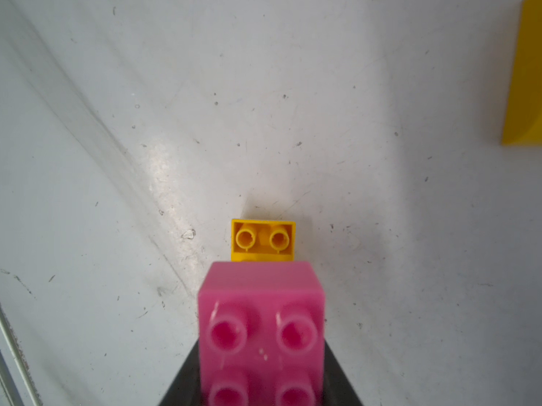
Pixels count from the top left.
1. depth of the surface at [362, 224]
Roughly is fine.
~14cm
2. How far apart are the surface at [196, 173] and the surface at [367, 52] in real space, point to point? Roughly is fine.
~11cm
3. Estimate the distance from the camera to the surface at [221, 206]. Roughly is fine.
~14cm
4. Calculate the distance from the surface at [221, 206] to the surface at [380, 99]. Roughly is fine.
~10cm
